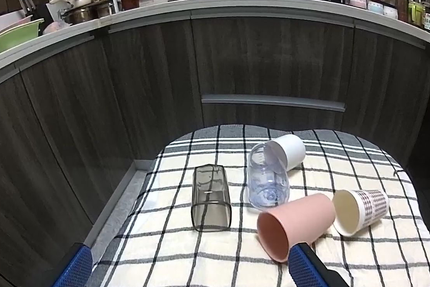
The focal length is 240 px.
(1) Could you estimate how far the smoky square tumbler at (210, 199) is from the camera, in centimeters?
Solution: Approximately 32.1 cm
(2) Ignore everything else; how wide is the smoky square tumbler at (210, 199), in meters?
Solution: Approximately 0.052 m
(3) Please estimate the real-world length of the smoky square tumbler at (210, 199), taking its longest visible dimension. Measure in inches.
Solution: Approximately 4.1 in
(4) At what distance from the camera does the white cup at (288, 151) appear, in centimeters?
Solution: Approximately 39.4 cm
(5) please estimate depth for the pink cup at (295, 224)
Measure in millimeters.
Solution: Approximately 269 mm
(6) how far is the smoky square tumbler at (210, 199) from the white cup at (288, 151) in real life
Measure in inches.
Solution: Approximately 7.1 in
